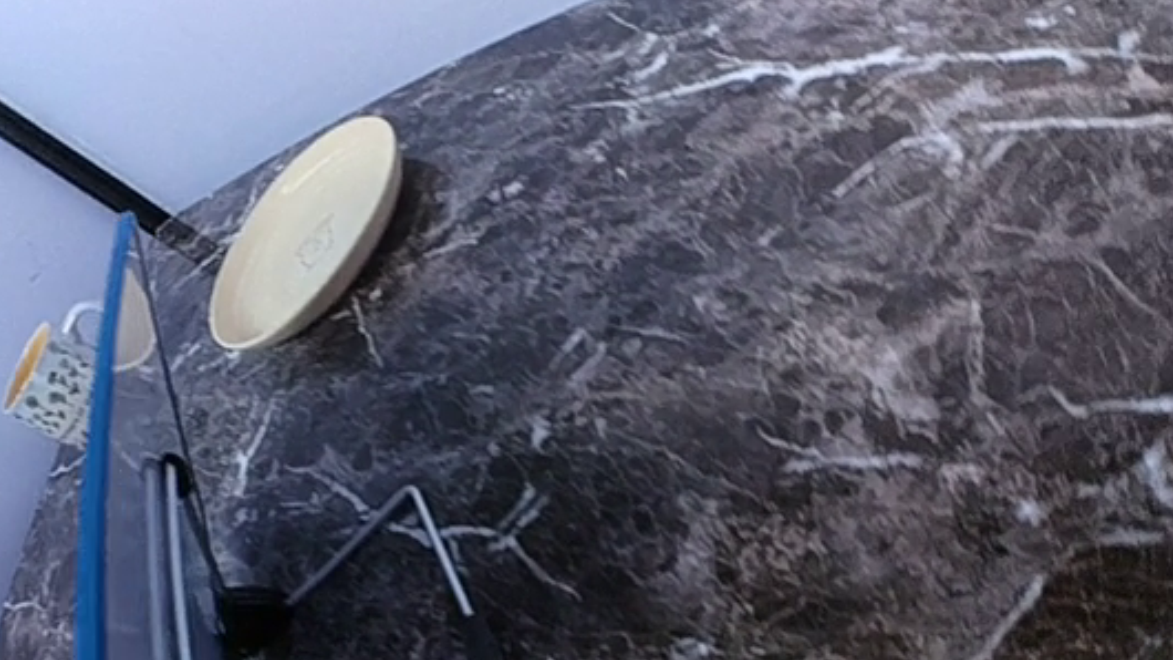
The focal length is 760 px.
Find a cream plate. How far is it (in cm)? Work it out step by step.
Location: (313, 229)
Edges: (236, 349), (383, 119)
Size in the image = √((383 - 236)² + (349 - 119)²) = 273 px
Physical size ≈ 19.4 cm
Depth = focal length × physical size / size in the image = 760 × 19.4 / 273 = 54.0 cm
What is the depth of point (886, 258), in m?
0.250
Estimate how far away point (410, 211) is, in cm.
47.8
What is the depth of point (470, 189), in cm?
44.4
